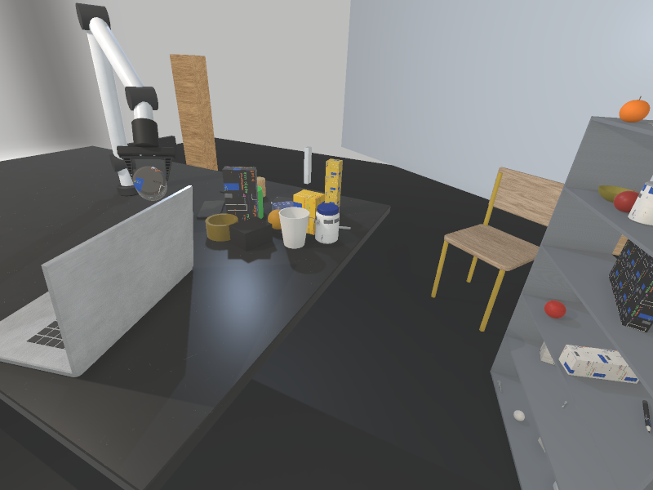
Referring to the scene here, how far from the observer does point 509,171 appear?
2018 mm

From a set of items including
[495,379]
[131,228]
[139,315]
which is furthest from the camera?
[495,379]

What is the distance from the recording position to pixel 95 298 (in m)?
0.52

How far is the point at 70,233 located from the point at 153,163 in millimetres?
784

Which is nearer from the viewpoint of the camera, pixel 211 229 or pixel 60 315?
pixel 60 315

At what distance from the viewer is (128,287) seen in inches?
23.29

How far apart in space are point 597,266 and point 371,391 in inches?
41.62

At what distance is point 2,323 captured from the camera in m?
0.61

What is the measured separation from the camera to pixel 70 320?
18.93 inches

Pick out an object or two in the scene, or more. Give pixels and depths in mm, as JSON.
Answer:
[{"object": "cup", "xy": [294, 226], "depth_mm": 893}, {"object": "phone", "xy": [211, 209], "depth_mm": 1137}, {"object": "laptop", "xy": [102, 289], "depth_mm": 528}]

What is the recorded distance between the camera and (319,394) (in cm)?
154.2

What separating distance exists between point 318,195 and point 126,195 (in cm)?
75.8

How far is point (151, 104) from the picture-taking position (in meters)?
0.94

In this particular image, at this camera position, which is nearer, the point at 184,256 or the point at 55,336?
the point at 55,336

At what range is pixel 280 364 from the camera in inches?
66.44

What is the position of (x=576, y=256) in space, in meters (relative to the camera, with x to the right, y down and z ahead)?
(0.962, 0.046, 1.271)

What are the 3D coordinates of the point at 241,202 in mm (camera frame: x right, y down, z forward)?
(-262, -129, 1017)

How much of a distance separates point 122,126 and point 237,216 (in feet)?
1.74
